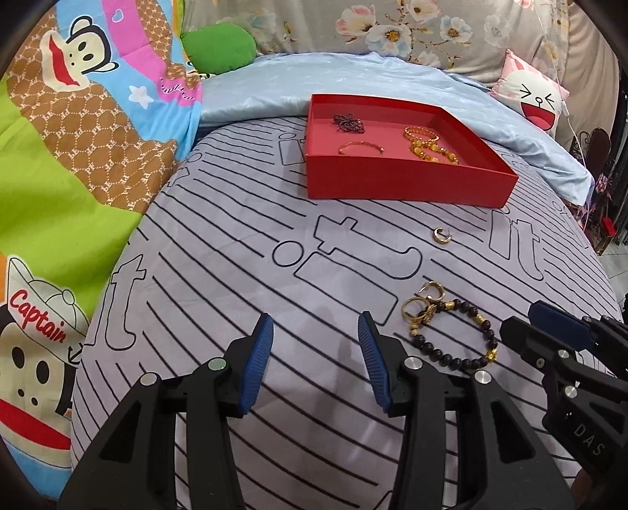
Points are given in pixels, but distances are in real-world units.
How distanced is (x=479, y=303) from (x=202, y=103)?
553mm

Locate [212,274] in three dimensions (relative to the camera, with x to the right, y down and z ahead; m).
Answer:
(-0.080, 0.015, 0.179)

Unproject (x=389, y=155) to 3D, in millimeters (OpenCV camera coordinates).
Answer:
(101, -132, 292)

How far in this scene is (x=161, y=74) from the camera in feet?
1.130

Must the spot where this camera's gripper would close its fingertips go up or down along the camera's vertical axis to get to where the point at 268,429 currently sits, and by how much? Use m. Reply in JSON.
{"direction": "down", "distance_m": 0.067}

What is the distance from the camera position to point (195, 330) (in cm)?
15.0

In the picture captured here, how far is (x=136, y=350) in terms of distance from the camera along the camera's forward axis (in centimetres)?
13.5

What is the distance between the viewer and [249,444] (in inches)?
4.12

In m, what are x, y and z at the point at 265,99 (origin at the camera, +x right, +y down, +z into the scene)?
(-0.085, -0.275, 0.358)

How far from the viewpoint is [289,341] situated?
0.148m

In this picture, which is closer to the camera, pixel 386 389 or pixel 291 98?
pixel 386 389

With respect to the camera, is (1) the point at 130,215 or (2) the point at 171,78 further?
(2) the point at 171,78

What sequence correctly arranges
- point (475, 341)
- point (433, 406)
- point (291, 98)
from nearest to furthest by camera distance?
point (433, 406) → point (475, 341) → point (291, 98)

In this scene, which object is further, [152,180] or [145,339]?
[152,180]

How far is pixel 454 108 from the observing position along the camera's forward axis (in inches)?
15.93

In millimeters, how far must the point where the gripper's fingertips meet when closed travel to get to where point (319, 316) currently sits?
30

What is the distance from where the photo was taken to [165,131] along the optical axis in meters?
0.314

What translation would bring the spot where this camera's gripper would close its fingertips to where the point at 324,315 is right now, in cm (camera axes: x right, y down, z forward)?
(0.7, 0.6, 2.9)

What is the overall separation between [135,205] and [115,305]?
0.488 ft

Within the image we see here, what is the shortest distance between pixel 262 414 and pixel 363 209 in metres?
0.189

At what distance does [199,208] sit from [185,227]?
0.027m

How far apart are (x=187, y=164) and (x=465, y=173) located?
0.350 metres

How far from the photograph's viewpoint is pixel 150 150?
28.9 cm

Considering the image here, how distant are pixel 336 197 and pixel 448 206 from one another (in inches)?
4.86

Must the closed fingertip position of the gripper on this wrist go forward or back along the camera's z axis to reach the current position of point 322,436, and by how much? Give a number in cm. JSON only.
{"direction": "back", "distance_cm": 2.1}

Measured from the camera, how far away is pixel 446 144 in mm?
330

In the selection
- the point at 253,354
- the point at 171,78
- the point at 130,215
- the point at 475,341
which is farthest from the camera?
the point at 171,78
